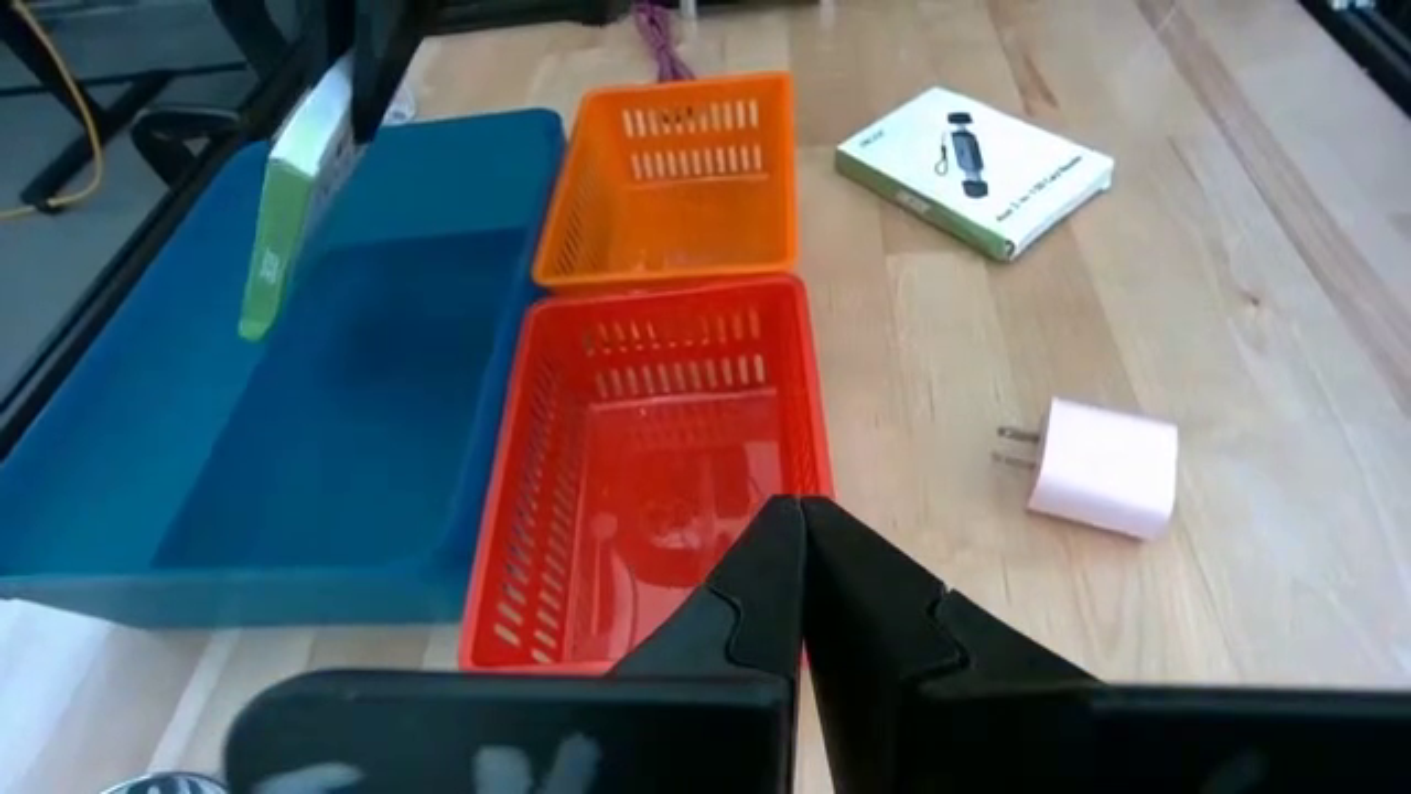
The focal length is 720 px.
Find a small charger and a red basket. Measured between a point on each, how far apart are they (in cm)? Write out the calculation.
Small charger: pixel (1105, 466), depth: about 24.6 cm
Red basket: pixel (664, 411), depth: about 31.6 cm
Gap in the image plane: about 15.9 cm
Depth gap = 31.6 - 24.6 = 7.0 cm
Straight-line distance = sqrt(gap in the image plane^2 + depth gap^2) = sqrt(15.9^2 + 7.0^2) = 17.4 cm
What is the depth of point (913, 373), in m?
0.31
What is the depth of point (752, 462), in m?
0.29
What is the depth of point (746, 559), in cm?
8.1
